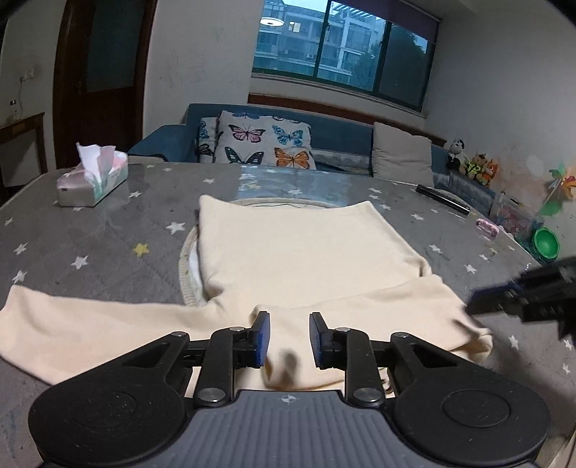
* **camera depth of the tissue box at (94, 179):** 312 millimetres.
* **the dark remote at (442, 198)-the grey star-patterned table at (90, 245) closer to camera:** The grey star-patterned table.
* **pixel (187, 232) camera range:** 315 millimetres.
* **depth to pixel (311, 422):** 50 millimetres.
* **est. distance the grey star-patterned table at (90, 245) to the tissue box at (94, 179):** 126 millimetres.
